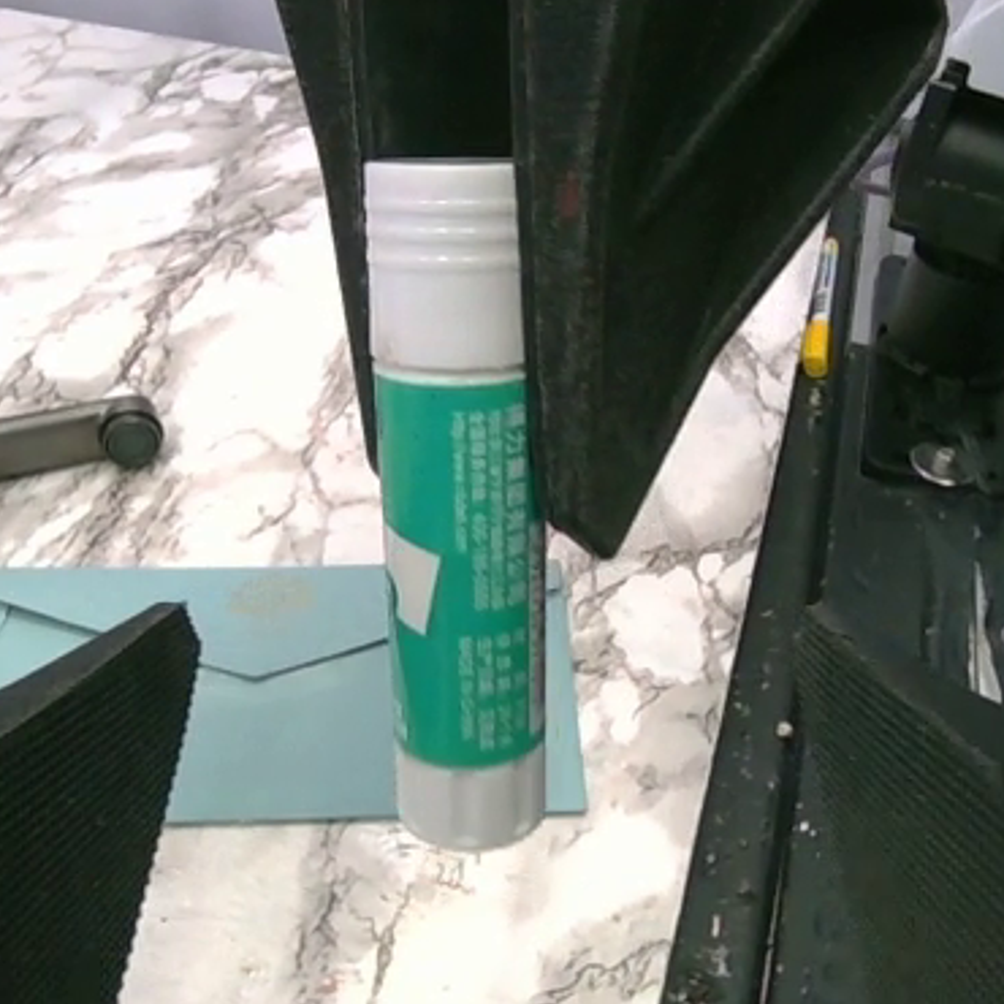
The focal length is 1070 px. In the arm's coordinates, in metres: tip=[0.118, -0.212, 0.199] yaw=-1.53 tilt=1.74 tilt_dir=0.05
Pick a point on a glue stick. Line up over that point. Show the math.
Glue stick: pixel (465, 535)
Spot straight below the gripper: (495, 630)
Offset right in the picture ≈ -0.004 m
Offset up in the picture ≈ -0.015 m, ignoring height (the point only appears above the landing spot because of the viewpoint)
Picture right, in the arm's axes = (cos(yaw), sin(yaw)) = (cos(-1.53), sin(-1.53)) = (0.041, -0.999)
Picture up, in the arm's axes = (-sin(yaw), cos(yaw)) = (0.999, 0.041)
Move = offset right × picture right + offset up × picture up = -0.004 × (0.041, -0.999) + (-0.015) × (0.999, 0.041) = (-0.015, 0.003) m
New position = tip + move = (0.118, -0.212) + (-0.015, 0.003) = (0.103, -0.209) m
Length of the move = √((-0.015)² + 0.003²) = 0.015 m
Lined up to begin with (within 0.02 m)? 0.015 < 0.02, so yes
